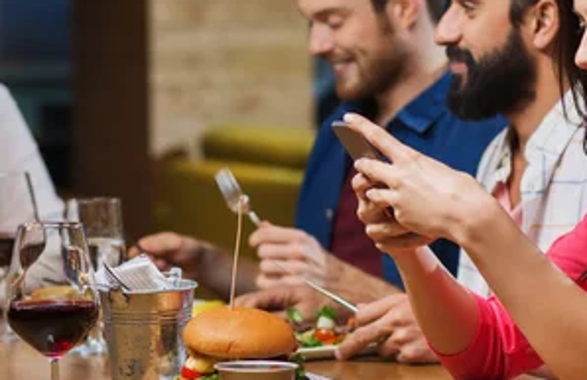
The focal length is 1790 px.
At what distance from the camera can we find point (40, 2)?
475 inches

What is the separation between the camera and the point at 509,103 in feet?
10.6

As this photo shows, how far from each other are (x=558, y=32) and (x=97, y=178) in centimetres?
616

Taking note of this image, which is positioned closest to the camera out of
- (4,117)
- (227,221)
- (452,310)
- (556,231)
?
(452,310)

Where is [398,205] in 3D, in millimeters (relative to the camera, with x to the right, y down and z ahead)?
(119, 18, 2019)

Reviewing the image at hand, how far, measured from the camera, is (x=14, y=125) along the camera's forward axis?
403 centimetres

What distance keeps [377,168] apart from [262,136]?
517 cm

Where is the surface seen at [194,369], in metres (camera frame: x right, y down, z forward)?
(-0.11, 0.20, 2.05)

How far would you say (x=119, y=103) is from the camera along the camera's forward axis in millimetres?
8275

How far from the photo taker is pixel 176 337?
2.18 m

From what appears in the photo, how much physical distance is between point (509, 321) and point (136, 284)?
507mm

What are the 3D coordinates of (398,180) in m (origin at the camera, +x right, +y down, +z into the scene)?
(0.12, -0.01, 2.02)

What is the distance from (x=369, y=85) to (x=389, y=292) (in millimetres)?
1009

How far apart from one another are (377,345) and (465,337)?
0.96ft

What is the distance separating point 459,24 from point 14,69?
8.12 metres

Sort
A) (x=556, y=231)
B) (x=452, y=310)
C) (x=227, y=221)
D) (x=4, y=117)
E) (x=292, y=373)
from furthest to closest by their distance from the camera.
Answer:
(x=227, y=221), (x=4, y=117), (x=556, y=231), (x=452, y=310), (x=292, y=373)

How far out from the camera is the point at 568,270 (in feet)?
8.11

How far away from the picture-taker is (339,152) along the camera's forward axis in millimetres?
4066

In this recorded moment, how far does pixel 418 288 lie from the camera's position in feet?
7.60

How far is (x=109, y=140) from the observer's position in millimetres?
8422

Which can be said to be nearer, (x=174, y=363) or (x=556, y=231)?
(x=174, y=363)

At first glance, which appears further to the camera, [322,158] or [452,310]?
[322,158]

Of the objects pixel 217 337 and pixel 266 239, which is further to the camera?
pixel 266 239
